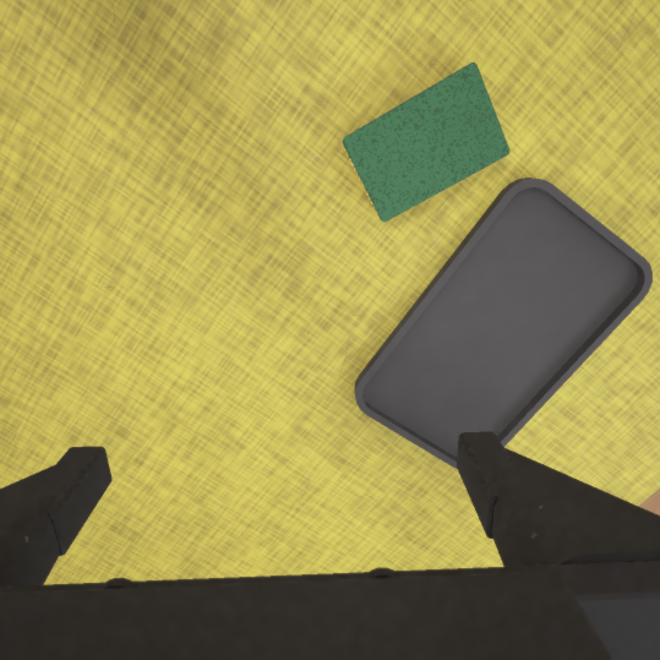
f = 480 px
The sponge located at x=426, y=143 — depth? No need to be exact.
0.34 m
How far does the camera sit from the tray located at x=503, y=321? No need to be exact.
0.42 m
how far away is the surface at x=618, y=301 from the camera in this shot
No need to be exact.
0.41 m
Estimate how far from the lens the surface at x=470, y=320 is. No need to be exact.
0.42 m
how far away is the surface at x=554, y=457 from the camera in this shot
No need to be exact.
0.47 m
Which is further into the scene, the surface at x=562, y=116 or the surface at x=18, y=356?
the surface at x=18, y=356
